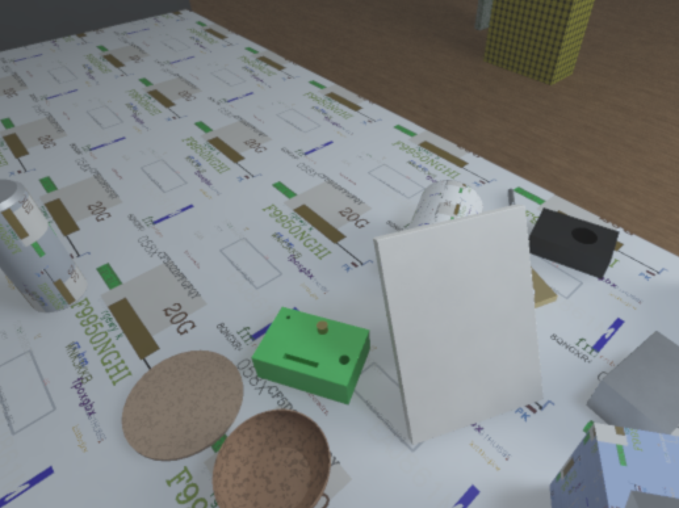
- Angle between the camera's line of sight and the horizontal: 45°
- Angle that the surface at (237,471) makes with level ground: 48°
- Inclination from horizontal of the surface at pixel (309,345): 0°
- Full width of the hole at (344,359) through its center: 0.010 meters
